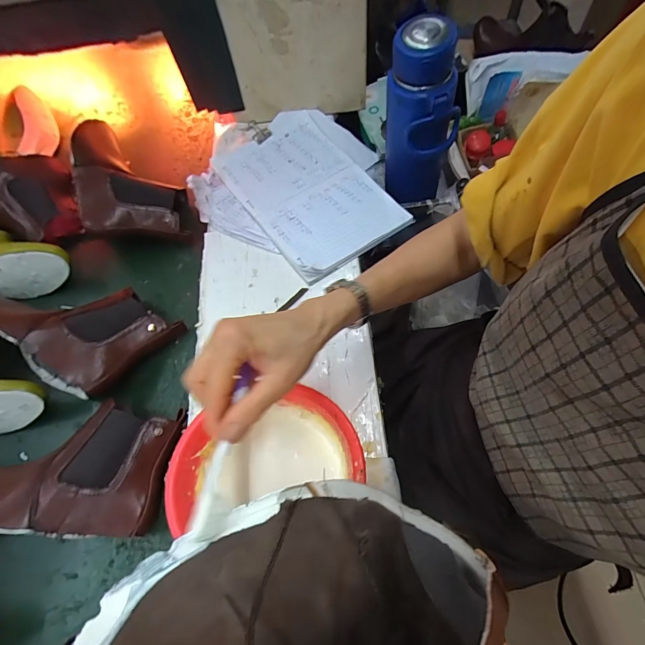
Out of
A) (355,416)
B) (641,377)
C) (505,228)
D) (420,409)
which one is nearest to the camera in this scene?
(641,377)

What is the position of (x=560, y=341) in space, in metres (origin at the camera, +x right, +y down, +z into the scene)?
(0.154, 0.013, 0.216)

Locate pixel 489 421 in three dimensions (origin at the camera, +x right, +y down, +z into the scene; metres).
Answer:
(0.151, 0.091, 0.300)

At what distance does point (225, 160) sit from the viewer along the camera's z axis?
64.0 cm

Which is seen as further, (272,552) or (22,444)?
(22,444)

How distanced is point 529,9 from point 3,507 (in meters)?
1.451

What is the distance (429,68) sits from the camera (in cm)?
47.6

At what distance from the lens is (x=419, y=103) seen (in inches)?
19.94

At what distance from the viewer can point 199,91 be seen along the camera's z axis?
0.672 meters

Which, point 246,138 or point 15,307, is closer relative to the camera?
point 15,307

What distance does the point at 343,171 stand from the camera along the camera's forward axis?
2.056 feet

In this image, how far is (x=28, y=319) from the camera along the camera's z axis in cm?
48.9

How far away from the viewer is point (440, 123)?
52.7 centimetres

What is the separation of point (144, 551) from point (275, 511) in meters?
0.286

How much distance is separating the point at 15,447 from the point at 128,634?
435 mm

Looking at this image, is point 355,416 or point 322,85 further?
point 322,85

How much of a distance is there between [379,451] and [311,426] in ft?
0.286

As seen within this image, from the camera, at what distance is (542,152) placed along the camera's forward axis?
0.258m

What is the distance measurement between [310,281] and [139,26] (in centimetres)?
45.4

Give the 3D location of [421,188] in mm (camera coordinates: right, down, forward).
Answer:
(198, -258, 702)

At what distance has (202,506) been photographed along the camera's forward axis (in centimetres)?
24.0

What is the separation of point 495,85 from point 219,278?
58.2cm

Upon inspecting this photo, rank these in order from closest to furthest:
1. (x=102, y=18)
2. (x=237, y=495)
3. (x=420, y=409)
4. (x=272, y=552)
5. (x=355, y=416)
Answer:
(x=272, y=552)
(x=237, y=495)
(x=355, y=416)
(x=420, y=409)
(x=102, y=18)
